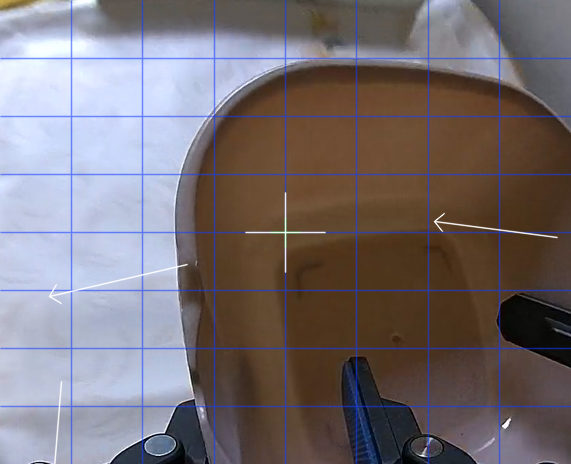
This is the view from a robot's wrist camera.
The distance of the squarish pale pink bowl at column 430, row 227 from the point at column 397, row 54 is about 196 millimeters.
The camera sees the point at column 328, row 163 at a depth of 136 millimeters.
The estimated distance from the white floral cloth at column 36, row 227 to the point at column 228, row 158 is 125 millimeters.
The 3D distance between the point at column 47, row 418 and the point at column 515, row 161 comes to 212 millimeters.
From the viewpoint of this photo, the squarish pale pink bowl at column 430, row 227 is 158 millimeters away.
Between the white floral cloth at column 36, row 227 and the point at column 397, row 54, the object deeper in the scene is the point at column 397, row 54.
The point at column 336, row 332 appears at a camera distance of 140 millimeters.
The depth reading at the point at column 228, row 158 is 111 millimeters.
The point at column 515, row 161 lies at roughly 137 millimeters from the camera.
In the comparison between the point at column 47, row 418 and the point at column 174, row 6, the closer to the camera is the point at column 47, row 418.
